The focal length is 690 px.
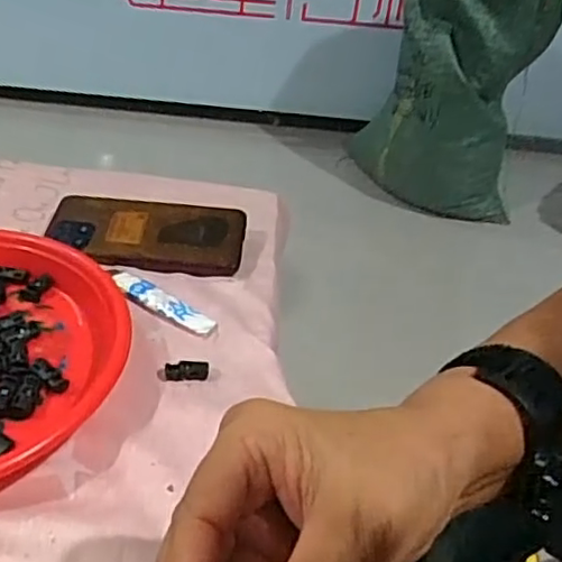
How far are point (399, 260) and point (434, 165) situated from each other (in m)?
0.244

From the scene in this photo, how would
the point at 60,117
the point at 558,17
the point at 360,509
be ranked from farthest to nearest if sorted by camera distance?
the point at 60,117 > the point at 558,17 > the point at 360,509

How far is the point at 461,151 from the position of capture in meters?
1.639

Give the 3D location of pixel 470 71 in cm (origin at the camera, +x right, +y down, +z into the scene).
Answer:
(40.9, -45.8, 154.2)

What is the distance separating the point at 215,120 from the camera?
217.5cm

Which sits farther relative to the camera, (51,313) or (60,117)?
(60,117)

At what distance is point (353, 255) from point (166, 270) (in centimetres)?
120.1

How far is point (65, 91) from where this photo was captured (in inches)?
83.92

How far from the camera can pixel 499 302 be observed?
5.822 feet

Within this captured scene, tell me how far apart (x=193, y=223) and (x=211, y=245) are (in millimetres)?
32

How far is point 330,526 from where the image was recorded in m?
0.228

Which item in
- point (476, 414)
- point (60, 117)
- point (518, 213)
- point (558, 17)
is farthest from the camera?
point (60, 117)

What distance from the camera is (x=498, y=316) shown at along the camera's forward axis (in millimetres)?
1765

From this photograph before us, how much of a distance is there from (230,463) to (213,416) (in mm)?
193

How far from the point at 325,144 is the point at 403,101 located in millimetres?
424

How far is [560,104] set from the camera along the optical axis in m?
2.001

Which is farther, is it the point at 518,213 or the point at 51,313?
the point at 518,213

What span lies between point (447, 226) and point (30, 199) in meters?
1.323

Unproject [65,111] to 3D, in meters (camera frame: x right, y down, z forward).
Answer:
(-0.691, -0.544, 2.142)

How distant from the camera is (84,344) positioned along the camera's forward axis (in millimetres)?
451

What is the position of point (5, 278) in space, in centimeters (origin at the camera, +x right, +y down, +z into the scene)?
(-20.8, -0.2, 50.3)

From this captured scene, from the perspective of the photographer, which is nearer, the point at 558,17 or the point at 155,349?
the point at 155,349

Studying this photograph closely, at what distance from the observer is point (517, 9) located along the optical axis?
4.898 feet
